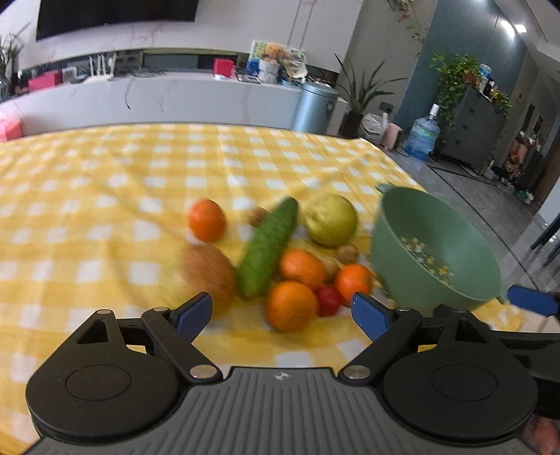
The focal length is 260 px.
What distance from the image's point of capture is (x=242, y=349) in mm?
202

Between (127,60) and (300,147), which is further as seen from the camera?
(127,60)

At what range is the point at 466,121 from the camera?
2.124 metres

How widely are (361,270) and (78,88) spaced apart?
184.0 centimetres

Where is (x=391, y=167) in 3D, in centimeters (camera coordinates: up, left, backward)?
(17.0, -28.1, -61.5)

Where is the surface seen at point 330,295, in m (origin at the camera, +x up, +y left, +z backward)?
(-0.059, -0.047, -0.242)

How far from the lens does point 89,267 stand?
212 millimetres

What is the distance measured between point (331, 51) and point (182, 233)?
205.1 centimetres

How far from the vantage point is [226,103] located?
1.529 metres

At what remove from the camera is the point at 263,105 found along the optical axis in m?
1.610

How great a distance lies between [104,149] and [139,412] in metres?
0.486

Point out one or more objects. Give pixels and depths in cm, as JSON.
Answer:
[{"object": "green colander", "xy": [434, 249], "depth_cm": 36.1}, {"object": "small red tomato", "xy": [329, 301], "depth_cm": 23.9}, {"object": "yellow-green pear", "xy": [331, 219], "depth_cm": 29.0}, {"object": "brown kiwi", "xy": [210, 271], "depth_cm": 19.0}, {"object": "yellow checked tablecloth", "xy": [105, 196], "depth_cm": 29.0}, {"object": "green cucumber", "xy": [268, 247], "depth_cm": 25.1}]

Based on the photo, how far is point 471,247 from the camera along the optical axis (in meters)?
0.319

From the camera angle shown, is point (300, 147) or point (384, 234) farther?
point (300, 147)

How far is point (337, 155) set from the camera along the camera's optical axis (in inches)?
22.24

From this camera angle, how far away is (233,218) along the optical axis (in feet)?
1.052

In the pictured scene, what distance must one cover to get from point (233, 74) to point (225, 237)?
5.551ft

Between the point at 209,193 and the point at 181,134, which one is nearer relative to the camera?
the point at 209,193
